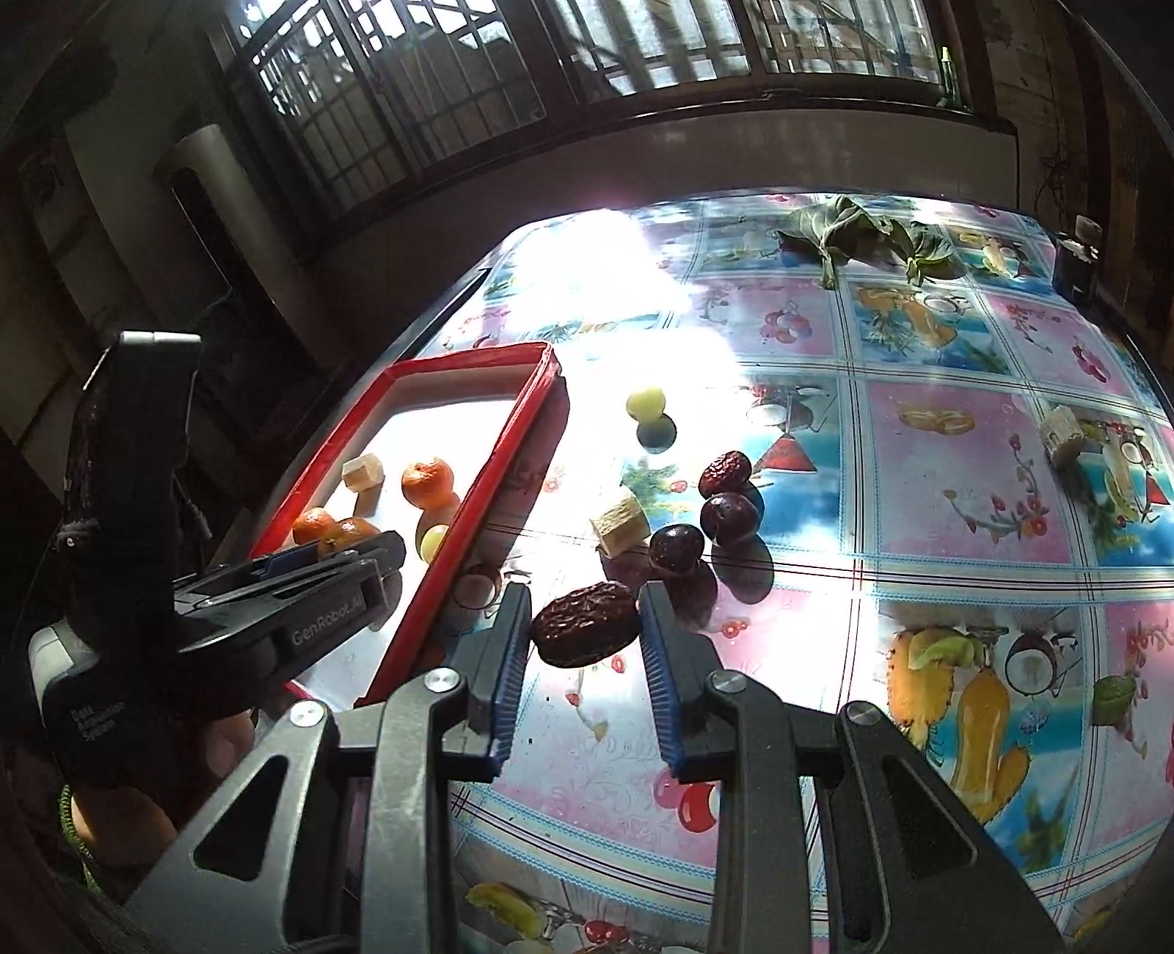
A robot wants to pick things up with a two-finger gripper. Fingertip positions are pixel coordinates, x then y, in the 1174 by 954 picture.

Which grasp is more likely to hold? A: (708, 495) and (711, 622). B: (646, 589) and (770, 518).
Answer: B

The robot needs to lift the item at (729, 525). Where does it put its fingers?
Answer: [[632, 561], [779, 525]]

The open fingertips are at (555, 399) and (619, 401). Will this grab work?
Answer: No

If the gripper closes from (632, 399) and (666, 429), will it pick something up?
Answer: Yes

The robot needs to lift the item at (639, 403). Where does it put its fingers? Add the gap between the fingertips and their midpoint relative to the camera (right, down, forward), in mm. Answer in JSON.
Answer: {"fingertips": [[606, 425], [690, 398]], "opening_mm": 56, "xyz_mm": [42, -45, 280]}

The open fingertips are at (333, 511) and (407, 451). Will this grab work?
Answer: Yes

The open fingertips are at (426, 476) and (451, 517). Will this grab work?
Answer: Yes

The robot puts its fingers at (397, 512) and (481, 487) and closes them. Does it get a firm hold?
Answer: Yes

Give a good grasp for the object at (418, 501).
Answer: [[406, 524], [470, 468]]

